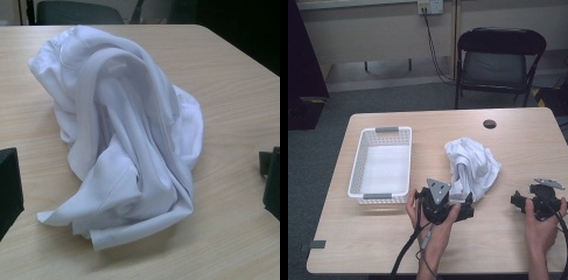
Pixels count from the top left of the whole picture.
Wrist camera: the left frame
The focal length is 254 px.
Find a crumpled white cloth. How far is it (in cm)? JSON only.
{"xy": [127, 134], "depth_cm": 17.7}
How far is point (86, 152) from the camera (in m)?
0.20
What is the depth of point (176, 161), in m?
0.18
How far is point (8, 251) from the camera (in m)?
0.18
